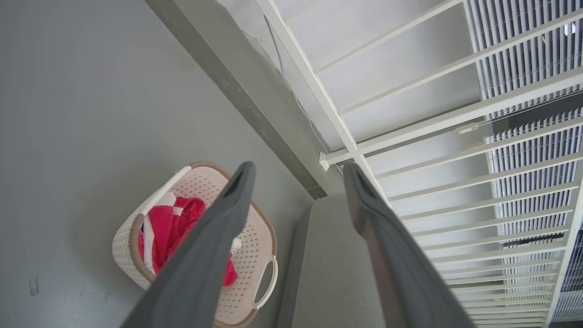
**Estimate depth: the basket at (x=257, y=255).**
That's 519 millimetres.

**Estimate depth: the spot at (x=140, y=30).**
That's 555 millimetres.

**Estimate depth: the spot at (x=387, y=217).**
That's 75 millimetres.

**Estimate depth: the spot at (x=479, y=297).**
That's 1450 millimetres.

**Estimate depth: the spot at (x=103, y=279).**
That's 354 millimetres.

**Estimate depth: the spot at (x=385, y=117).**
That's 1103 millimetres.

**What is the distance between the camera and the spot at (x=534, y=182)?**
I'd estimate 944 millimetres.

